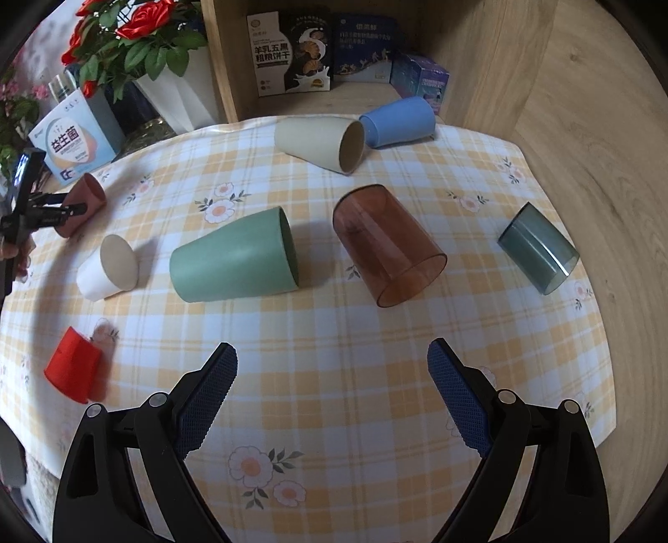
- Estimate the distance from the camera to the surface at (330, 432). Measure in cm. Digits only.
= 17.9
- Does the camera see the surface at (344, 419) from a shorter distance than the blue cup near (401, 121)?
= Yes.
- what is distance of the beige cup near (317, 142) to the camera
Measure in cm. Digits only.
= 27.1
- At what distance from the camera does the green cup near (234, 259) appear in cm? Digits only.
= 18.3
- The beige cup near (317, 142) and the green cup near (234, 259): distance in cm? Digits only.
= 17.8
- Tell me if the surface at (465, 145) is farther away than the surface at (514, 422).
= Yes.
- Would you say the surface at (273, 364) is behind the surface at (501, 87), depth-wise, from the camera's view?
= No.
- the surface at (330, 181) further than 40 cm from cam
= No.
